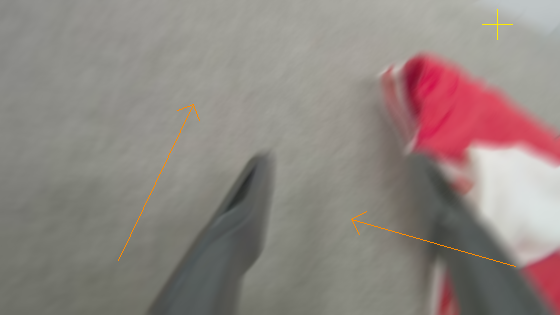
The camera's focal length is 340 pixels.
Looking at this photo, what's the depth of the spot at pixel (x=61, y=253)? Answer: Close to 5.2 in.
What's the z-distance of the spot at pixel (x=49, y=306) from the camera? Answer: Close to 4.9 in.
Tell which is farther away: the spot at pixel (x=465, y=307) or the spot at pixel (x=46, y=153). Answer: The spot at pixel (x=46, y=153), I'd say.
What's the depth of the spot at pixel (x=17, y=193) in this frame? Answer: I'd estimate 5.4 in.
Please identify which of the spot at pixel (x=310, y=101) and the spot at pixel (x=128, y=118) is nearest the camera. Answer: Closer: the spot at pixel (x=128, y=118)
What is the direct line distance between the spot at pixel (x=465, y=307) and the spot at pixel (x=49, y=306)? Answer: 4.9 in
